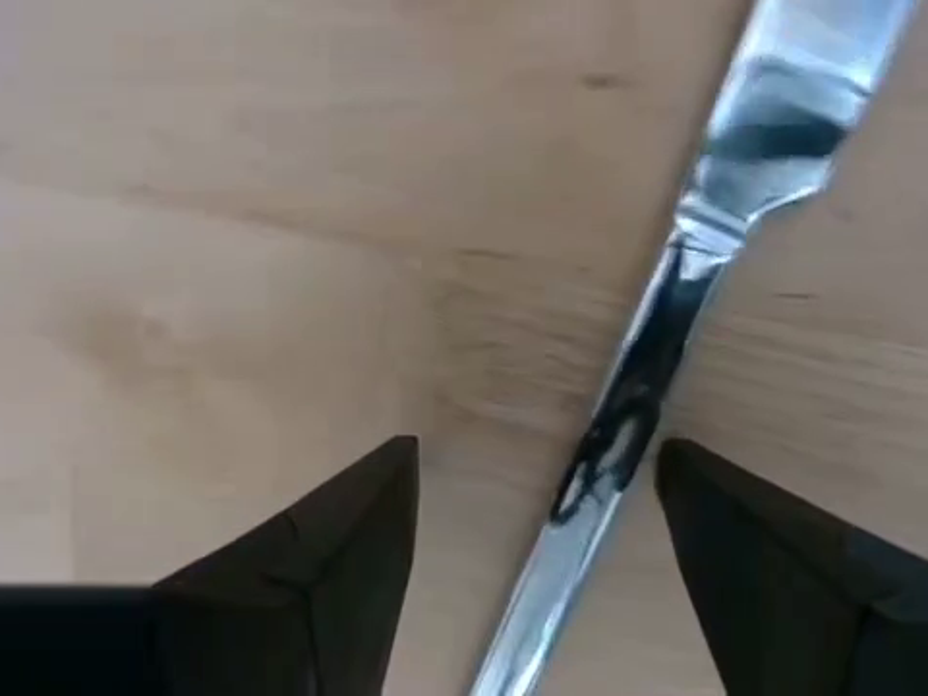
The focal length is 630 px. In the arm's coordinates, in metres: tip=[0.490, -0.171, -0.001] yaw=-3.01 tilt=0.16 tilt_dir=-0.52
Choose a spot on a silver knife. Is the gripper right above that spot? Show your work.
Silver knife: pixel (640, 395)
Going straight down, the gripper lands at: (545, 456)
Offset right in the image ≈ 0.015 m
Offset up in the image ≈ 0.012 m
Image right, in the arm's axes = (cos(yaw), sin(yaw)) = (cos(-3.01), sin(-3.01)) = (-0.991, -0.131)
Image up, in the arm's axes = (-sin(yaw), cos(yaw)) = (0.131, -0.991)
Move = offset right × image right + offset up × image up = 0.015 × (-0.991, -0.131) + 0.012 × (0.131, -0.991) = (-0.013, -0.014) m
Target = tip + move = (0.490, -0.171) + (-0.013, -0.014) = (0.477, -0.185) m
Length of the move = √((-0.013)² + (-0.014)²) = 0.019 m
Lined up (within 0.02 m)? 0.019 < 0.02, so yes
